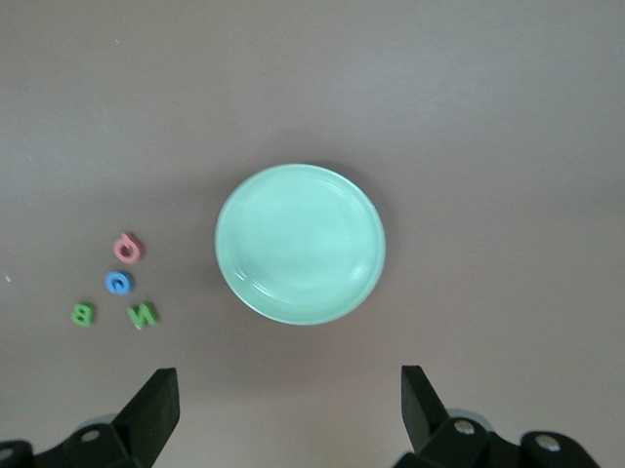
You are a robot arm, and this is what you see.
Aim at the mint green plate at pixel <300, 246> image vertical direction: up
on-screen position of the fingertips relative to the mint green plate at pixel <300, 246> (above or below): below
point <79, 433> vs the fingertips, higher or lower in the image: lower
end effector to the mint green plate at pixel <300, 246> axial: 30.8 centimeters
